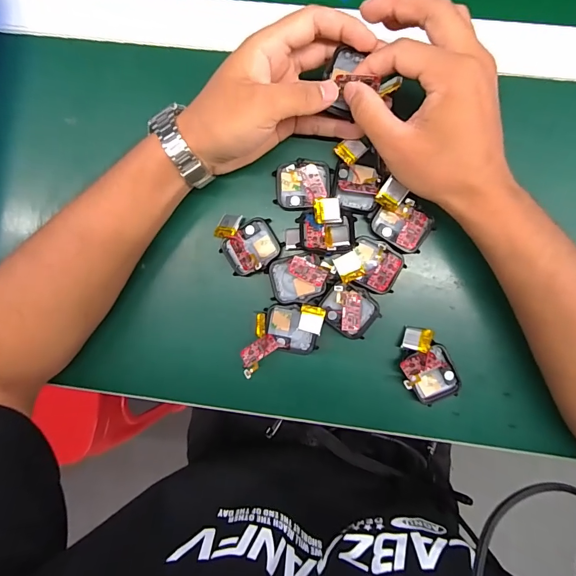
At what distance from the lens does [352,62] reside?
0.893ft

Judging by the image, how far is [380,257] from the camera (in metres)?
0.316

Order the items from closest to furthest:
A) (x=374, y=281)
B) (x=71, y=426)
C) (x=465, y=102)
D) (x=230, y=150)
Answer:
(x=465, y=102)
(x=230, y=150)
(x=374, y=281)
(x=71, y=426)

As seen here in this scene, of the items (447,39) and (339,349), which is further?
(339,349)

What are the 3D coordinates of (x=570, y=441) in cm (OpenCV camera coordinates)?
(21.7, 11.8, 30.1)

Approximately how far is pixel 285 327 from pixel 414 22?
23.2cm

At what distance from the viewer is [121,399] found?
28.86 inches

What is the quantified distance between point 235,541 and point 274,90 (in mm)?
296

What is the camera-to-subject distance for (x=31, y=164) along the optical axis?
33.7cm

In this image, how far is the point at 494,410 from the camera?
32.2cm

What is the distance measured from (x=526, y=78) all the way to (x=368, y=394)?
0.933ft

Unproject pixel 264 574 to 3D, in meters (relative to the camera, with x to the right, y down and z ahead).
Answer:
(-0.015, 0.184, 0.252)

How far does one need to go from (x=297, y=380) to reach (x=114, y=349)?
0.157 meters

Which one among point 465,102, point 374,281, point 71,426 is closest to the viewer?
point 465,102

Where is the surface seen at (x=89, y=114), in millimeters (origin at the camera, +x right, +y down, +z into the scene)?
(-169, -148, 334)

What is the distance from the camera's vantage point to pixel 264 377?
333mm

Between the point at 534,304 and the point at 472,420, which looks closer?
the point at 534,304

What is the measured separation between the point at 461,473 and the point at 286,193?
0.466 metres

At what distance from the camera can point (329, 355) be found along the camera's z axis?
12.99 inches

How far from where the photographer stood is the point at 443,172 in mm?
249

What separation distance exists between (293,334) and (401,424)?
0.116 metres

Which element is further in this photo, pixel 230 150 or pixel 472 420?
pixel 472 420

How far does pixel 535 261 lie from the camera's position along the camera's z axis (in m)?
0.248
